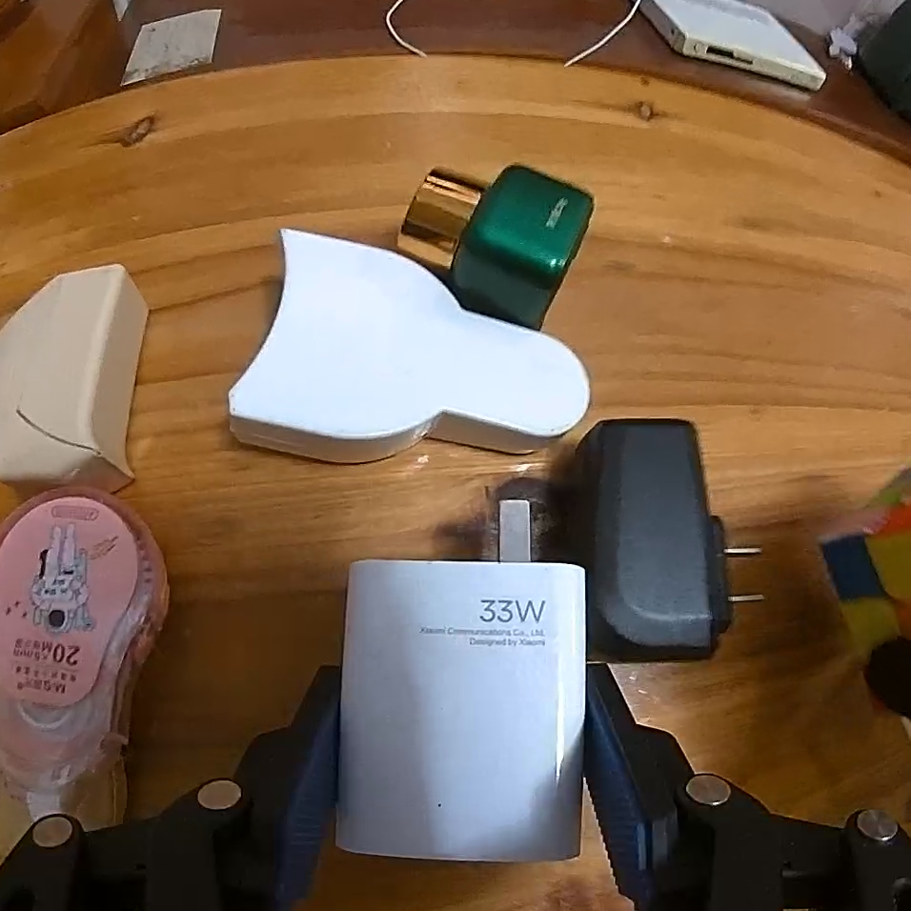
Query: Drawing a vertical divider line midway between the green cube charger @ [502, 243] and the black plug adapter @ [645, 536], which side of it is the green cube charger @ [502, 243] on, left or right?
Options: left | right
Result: left
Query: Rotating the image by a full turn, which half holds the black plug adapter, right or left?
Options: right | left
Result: right
